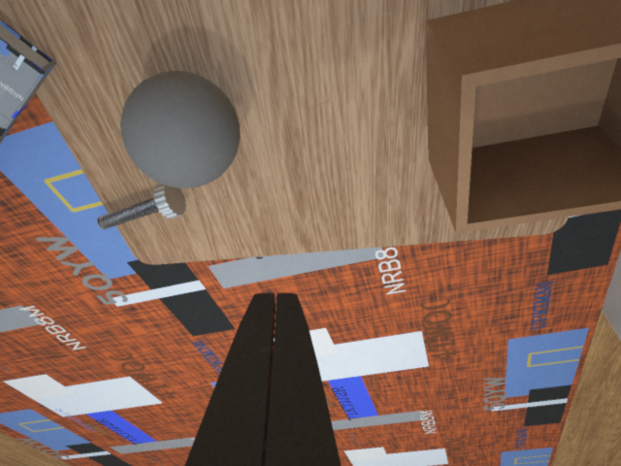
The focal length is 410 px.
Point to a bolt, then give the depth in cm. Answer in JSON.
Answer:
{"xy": [161, 202], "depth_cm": 26.0}

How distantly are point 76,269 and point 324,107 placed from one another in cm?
25.1

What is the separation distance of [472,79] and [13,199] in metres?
0.31

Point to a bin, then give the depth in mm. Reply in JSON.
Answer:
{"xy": [528, 120], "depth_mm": 241}

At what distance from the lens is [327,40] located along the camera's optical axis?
213 mm

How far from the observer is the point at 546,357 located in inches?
17.08

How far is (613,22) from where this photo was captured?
16.0cm

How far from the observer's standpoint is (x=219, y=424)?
112 mm

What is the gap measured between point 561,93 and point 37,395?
2.028ft

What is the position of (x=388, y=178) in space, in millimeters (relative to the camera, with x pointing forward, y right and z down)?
(273, 53, -37)

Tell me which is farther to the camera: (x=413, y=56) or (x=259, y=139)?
(x=259, y=139)

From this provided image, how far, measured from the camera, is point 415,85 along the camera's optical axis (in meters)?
0.23

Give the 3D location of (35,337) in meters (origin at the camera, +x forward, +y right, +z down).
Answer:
(0.411, -0.279, 0.106)

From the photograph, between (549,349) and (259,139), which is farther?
(549,349)

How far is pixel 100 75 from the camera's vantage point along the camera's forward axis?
226 millimetres

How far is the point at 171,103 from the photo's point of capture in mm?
187

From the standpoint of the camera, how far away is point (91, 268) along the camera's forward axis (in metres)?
0.34

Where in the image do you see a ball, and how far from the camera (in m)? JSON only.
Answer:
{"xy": [179, 129], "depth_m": 0.188}

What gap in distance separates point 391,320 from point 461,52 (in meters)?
0.27

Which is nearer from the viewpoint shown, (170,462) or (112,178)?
(112,178)
